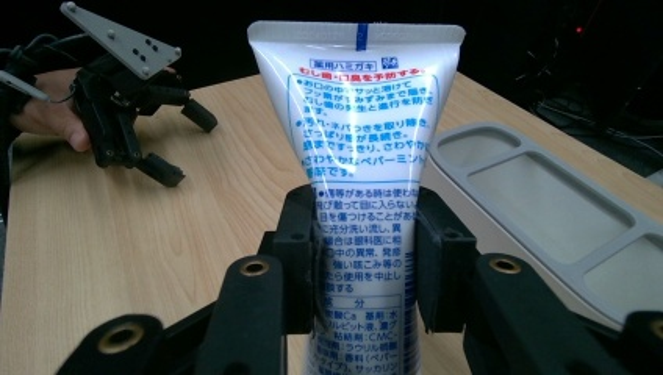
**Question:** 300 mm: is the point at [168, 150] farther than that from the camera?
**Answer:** Yep.

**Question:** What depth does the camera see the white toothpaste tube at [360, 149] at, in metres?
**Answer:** In camera coordinates, the white toothpaste tube at [360, 149] has a depth of 0.088 m.

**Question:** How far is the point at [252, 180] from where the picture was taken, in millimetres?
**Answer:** The point at [252, 180] is at a depth of 358 mm.

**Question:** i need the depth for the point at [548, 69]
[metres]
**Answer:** The point at [548, 69] appears at a camera distance of 1.697 m.

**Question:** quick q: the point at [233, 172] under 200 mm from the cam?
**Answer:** Nope.

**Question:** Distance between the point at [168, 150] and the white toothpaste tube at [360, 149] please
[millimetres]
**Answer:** The estimated distance from the white toothpaste tube at [360, 149] to the point at [168, 150] is 358 mm.

